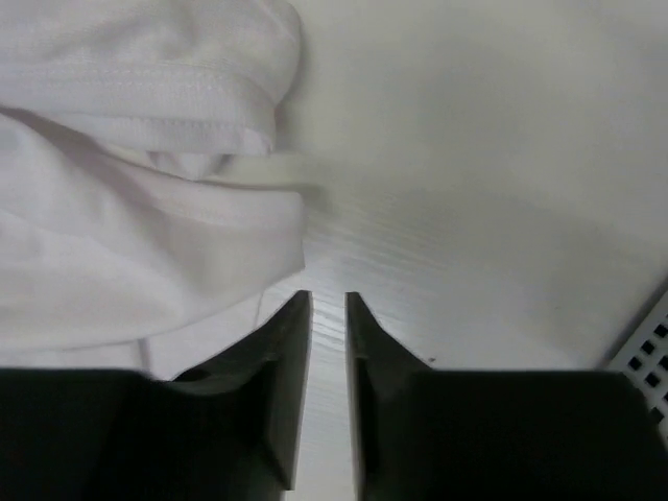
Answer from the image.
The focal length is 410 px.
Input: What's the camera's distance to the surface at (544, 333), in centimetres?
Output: approx. 21.9 centimetres
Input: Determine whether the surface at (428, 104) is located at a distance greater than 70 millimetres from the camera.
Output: yes
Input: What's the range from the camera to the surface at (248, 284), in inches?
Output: approx. 7.2 inches
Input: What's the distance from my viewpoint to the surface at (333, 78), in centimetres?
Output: approx. 15.6 centimetres
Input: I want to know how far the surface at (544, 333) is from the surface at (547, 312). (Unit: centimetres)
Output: approx. 1.3 centimetres
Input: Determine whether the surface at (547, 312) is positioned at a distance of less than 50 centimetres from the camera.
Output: yes
